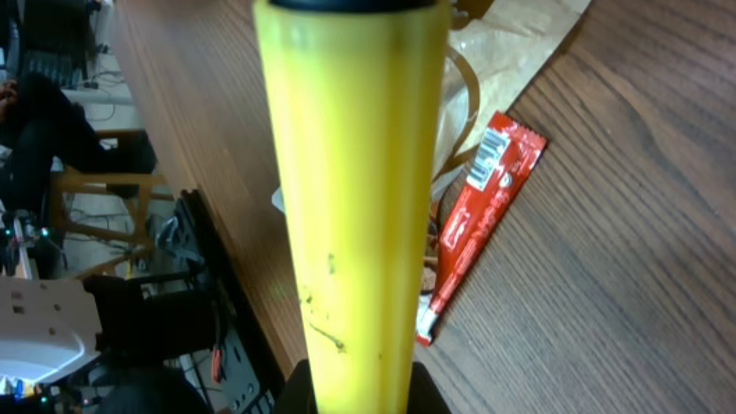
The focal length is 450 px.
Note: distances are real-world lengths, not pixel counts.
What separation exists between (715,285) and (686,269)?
0.039 ft

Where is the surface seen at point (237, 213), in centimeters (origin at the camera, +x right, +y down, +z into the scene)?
(-13.7, 0.7, 47.6)

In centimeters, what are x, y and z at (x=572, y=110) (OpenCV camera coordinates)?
(10.4, -4.9, 23.1)

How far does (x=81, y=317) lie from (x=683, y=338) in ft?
1.227

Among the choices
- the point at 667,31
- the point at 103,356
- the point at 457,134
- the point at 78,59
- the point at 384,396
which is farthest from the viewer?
the point at 78,59

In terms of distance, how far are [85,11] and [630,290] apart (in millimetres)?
3620

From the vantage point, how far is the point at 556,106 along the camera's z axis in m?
0.237

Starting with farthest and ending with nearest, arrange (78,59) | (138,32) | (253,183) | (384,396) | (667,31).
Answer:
1. (78,59)
2. (138,32)
3. (253,183)
4. (667,31)
5. (384,396)

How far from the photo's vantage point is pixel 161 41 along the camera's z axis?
601 millimetres

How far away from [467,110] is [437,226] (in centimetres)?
7.4

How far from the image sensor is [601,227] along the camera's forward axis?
8.79 inches

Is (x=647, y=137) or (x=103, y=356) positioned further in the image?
(x=103, y=356)

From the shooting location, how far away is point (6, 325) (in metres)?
0.281

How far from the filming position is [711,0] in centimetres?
18.9

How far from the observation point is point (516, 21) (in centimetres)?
23.2

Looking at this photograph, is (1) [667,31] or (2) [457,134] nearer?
(1) [667,31]

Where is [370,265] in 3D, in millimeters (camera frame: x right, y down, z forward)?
(0, 7, 53)

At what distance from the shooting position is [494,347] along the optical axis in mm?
268

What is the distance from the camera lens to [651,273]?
208mm

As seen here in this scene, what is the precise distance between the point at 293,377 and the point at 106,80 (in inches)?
131.84

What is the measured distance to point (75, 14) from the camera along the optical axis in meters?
2.931

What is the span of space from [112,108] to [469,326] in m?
2.832

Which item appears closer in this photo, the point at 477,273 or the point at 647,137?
the point at 647,137
